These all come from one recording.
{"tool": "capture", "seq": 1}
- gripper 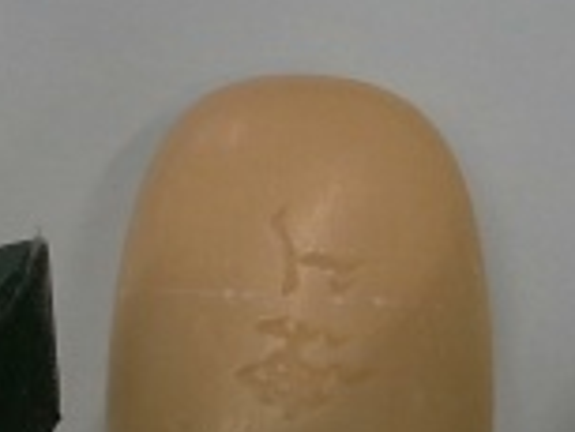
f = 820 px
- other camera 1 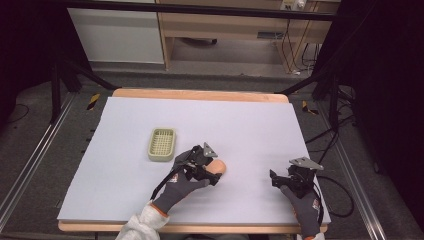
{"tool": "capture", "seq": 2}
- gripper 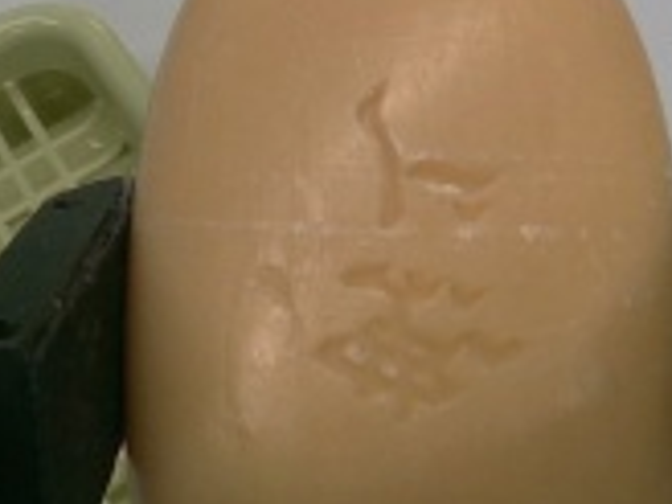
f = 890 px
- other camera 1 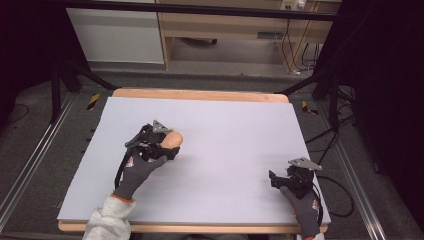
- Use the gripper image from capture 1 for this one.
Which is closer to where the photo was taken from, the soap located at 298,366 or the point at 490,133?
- Pretty sure it's the soap located at 298,366.
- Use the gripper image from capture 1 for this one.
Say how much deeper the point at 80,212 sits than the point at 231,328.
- 3.4 centimetres more distance.
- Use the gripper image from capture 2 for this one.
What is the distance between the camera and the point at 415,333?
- 7.5 centimetres from the camera.
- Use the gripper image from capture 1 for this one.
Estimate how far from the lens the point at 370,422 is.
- Around 11.0 centimetres.
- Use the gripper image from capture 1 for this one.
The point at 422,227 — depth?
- I'd say 12.2 centimetres.
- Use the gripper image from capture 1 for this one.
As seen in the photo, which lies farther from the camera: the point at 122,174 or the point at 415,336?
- I think the point at 122,174.
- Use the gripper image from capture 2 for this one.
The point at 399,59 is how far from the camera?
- About 8.0 centimetres from the camera.
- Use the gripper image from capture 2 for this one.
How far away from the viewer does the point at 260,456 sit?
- 7.5 centimetres, roughly.
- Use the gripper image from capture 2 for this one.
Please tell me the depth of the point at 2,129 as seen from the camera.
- Its depth is about 19.7 centimetres.
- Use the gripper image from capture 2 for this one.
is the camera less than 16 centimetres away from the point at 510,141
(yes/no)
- yes
